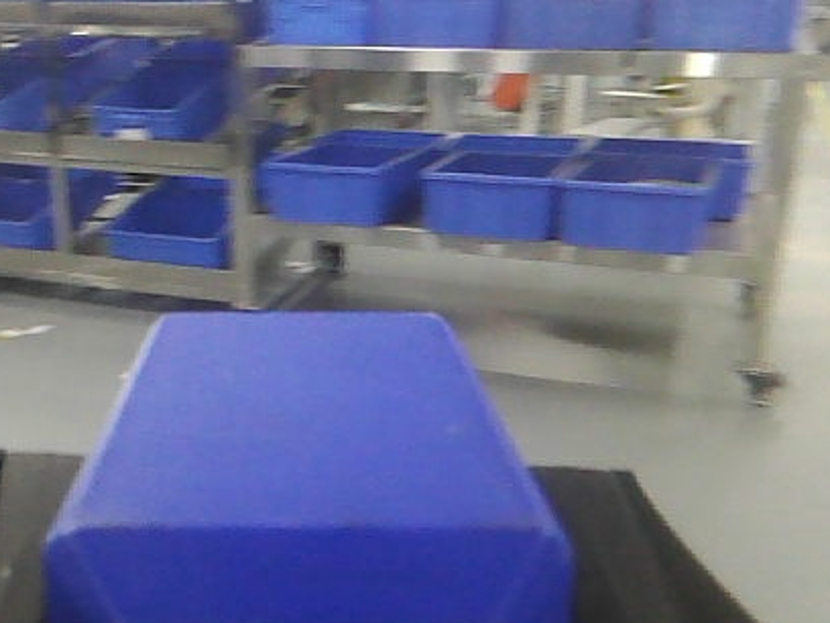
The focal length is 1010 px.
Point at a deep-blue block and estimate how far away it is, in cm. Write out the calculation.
Position in the image: (308, 560)
Edge pixels: (47, 580), (570, 580)
Size in the image = 570 − 47 = 523 px
Physical size ≈ 4.3 cm
Depth = focal length × physical size ÷ size in the image = 1010 × 4.3 ÷ 523 = 8.3 cm
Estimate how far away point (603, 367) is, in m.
2.643
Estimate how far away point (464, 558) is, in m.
0.080
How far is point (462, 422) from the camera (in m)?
0.100
